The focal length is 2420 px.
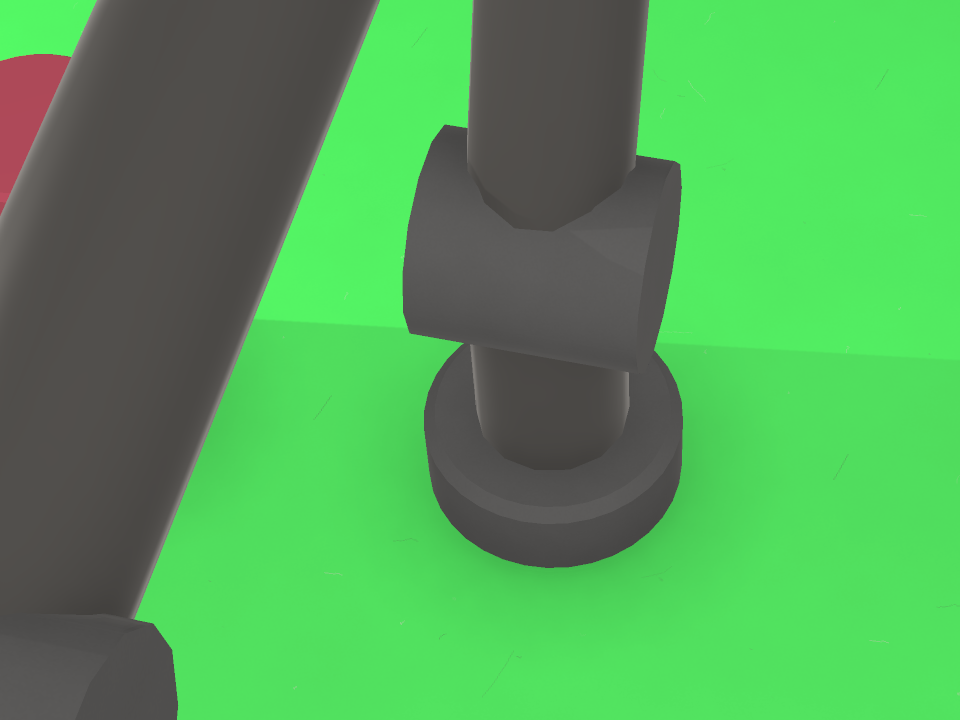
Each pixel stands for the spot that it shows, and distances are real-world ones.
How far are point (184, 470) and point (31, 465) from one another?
0.033 meters

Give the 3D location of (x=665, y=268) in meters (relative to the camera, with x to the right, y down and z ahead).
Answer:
(0.057, -0.028, 0.750)

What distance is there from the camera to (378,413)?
0.855 meters

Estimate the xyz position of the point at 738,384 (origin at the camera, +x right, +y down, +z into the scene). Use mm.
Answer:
(91, 9, 854)

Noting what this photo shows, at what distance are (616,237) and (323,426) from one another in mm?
185

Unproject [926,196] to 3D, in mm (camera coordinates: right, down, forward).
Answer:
(166, -61, 901)

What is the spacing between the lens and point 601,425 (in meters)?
0.783

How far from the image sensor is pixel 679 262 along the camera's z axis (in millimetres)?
889

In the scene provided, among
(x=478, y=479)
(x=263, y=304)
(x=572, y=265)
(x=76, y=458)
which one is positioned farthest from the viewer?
(x=263, y=304)

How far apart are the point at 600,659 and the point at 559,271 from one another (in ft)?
0.490

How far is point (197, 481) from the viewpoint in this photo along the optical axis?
2.762 ft

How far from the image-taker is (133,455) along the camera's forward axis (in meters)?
0.426

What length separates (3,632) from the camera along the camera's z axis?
1.325 feet

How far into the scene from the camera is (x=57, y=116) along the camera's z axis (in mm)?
451

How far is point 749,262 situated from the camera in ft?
2.910

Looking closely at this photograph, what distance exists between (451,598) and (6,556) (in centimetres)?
40.6

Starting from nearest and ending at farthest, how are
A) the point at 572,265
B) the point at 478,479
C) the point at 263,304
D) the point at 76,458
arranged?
the point at 76,458 → the point at 572,265 → the point at 478,479 → the point at 263,304

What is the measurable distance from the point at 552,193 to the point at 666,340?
176 mm

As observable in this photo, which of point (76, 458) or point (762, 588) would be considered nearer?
point (76, 458)

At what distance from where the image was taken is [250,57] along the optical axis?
0.450 metres

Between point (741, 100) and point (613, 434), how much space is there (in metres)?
0.195

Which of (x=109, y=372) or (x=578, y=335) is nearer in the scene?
(x=109, y=372)
